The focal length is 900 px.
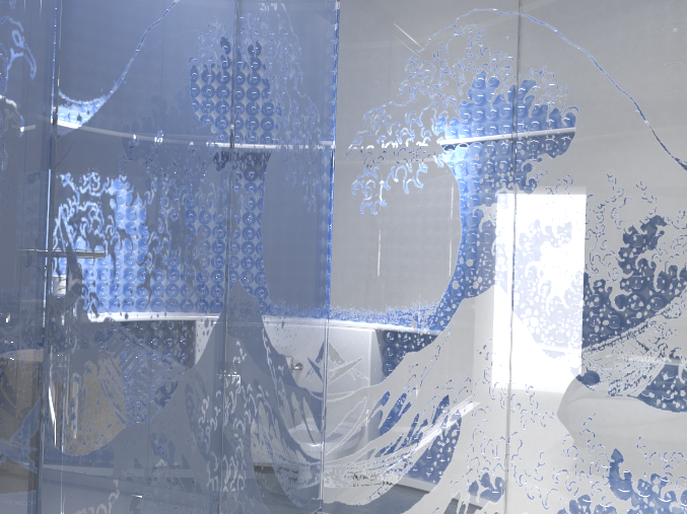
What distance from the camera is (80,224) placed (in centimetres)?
259

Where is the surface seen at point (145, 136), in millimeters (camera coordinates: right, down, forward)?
(-648, -395, 2905)

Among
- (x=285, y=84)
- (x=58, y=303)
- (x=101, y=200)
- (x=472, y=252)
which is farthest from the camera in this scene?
(x=472, y=252)

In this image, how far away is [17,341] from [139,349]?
0.58m

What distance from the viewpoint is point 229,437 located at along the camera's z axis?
11.5 ft

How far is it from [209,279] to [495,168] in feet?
4.96

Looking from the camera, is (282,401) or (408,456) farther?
(408,456)

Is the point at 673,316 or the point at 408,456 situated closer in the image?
the point at 673,316

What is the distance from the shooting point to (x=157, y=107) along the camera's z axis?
117 inches

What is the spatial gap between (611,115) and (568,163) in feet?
0.90

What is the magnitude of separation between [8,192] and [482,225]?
7.82 ft

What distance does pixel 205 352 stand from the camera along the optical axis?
3.35m

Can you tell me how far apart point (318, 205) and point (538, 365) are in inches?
49.4

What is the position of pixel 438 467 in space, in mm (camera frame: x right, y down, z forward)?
(439, 975, 4226)

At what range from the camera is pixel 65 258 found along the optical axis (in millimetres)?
2530

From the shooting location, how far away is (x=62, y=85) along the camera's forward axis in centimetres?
249

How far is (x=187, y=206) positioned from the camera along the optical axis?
3.18 meters

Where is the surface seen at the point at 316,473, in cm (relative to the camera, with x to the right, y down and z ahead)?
(-14, 106, 443)

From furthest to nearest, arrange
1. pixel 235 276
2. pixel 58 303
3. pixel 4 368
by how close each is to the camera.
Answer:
pixel 235 276 → pixel 58 303 → pixel 4 368

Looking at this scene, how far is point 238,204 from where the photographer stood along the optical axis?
3.52m

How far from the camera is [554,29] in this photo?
4085 millimetres

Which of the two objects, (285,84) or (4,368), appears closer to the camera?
(4,368)

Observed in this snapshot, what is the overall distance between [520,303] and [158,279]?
1.81m
